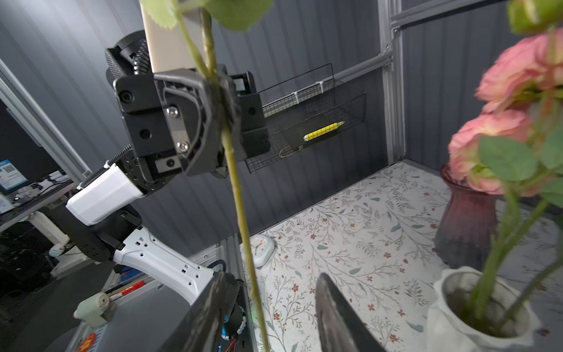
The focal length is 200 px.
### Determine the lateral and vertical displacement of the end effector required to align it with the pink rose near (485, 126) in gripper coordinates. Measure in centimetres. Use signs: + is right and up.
(18.8, 4.3)

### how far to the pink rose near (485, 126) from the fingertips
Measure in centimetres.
22.0

